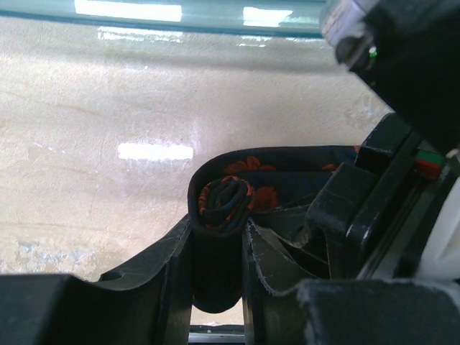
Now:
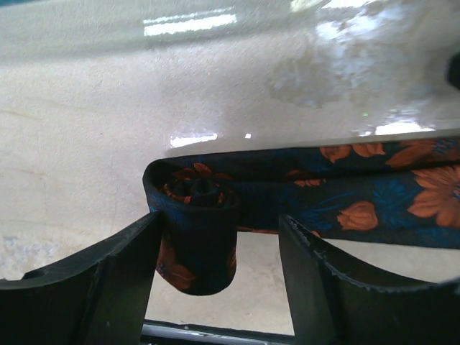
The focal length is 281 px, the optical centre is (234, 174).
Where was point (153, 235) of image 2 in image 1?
on the gripper
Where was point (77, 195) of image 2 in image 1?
[135, 197]
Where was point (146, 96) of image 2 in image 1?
[238, 110]
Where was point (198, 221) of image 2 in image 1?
moved
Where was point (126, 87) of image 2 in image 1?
[220, 99]
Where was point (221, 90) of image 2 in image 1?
[308, 113]
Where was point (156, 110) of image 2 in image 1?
[245, 123]
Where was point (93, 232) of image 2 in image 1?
[142, 236]
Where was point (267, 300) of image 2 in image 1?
hidden
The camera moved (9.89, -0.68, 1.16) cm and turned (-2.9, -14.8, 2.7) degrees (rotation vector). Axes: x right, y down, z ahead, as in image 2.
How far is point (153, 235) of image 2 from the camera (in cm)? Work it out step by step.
Match in image 1: it moves with the camera, so can't triangulate
Depth by eye ≈ 13.0 cm
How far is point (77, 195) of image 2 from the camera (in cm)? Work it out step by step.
Match in image 1: (135, 197)
Lens distortion: small
Without the rotation = (135, 197) rotated by (2.9, 14.8, -2.7) degrees = (212, 185)
Disparity in x = 212 - 77 = 135 px
Pixels from centre = 212 - 234 = -22 px
Depth = (focal length · move right - pixels from centre · move ahead) / disparity = (281 · 9.89 - (-22) · 1.16) / 135 = (2779.09 - (-25.52)) / 135 = 2804.61 / 135 = 20.8 cm
